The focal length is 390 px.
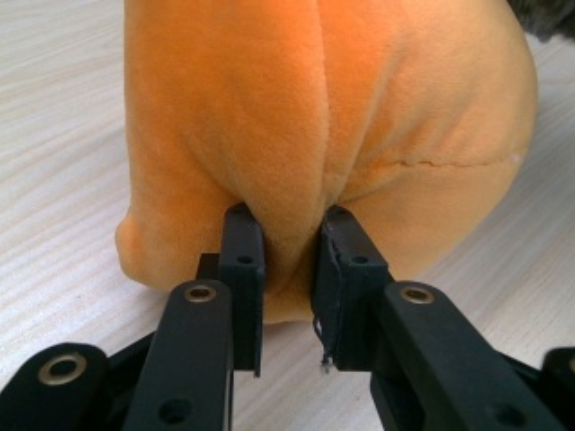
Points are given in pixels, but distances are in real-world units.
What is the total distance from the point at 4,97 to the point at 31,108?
0.057 feet

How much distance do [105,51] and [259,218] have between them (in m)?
0.198

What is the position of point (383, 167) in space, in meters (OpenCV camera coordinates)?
(0.023, -0.011, 0.096)

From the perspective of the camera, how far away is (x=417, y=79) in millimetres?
101

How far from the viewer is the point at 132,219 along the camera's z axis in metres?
0.115

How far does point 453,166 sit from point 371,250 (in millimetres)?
46

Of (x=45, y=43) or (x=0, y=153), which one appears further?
(x=45, y=43)

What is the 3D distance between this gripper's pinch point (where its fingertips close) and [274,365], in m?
0.055

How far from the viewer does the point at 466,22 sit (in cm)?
10.5

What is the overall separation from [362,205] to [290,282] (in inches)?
1.07

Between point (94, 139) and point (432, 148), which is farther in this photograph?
point (94, 139)

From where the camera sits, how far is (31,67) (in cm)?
20.8

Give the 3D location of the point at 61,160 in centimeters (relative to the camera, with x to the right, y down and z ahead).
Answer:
(-10.7, -2.6, 17.6)

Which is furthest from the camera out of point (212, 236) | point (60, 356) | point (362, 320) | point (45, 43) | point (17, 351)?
point (45, 43)

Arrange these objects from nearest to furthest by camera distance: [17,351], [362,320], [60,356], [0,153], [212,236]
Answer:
[60,356] < [362,320] < [212,236] < [17,351] < [0,153]

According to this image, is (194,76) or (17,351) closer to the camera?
(194,76)

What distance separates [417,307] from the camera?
0.070 metres

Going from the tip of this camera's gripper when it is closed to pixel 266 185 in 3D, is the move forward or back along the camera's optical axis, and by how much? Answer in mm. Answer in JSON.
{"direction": "back", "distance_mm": 28}

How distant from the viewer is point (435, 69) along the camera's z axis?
0.102 m

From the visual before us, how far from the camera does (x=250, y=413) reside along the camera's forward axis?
13.1 cm

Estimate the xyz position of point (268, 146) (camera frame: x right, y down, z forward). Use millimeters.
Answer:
(-4, -14, 82)

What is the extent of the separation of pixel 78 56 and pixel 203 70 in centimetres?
17.1

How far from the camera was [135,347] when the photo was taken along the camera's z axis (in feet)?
0.218

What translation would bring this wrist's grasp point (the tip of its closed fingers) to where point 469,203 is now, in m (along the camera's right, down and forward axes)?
(0.053, -0.011, 0.003)

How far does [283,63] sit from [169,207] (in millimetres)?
45

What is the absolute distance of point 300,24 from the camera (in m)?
0.080

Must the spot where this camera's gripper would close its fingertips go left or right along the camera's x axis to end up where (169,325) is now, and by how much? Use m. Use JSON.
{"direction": "left", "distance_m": 0.018}
